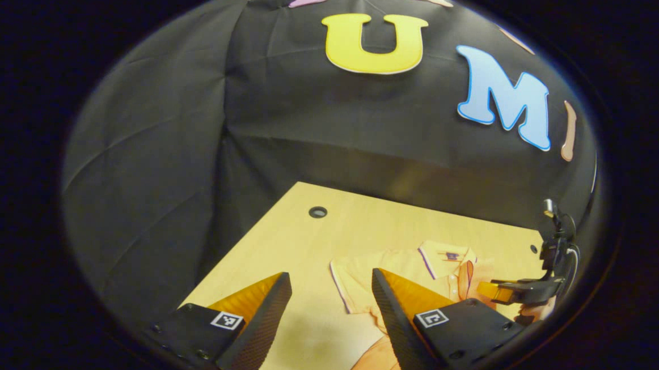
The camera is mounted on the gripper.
How much more distant from the viewpoint is the spot at pixel (451, 88) than the spot at pixel (308, 288)? [cm] Roughly is fine.
=> Around 6 cm, I think.
Could you estimate how far the spot at pixel (412, 225) is from the camera? [cm] Roughly is fine.
=> Somewhere near 51 cm.
How far off is the spot at pixel (469, 260) from whoever took this picture? [cm] Roughly is fine.
=> About 36 cm from the camera.
The spot at pixel (288, 133) further away than the spot at pixel (232, 194)? True or false?
=> false
Estimate how far the spot at pixel (407, 268) lies from the spot at pixel (451, 88) in the physical scene. [cm] Roughly is fine.
=> Approximately 61 cm.
